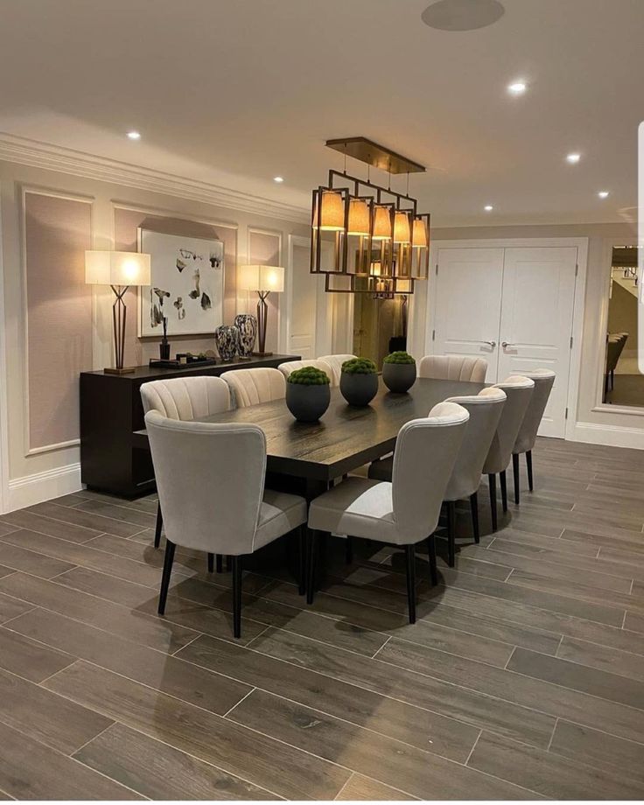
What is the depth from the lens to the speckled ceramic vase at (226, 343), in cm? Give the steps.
Edges: (226, 325), (226, 361)
Real size parallel to the image plane ~ 31.8 cm
Size in the image = 361 - 325 = 36 px
Focal length ~ 660 px
Depth = focal length * real size / size in the image = 660 * 31.8 / 36 = 583.0 cm
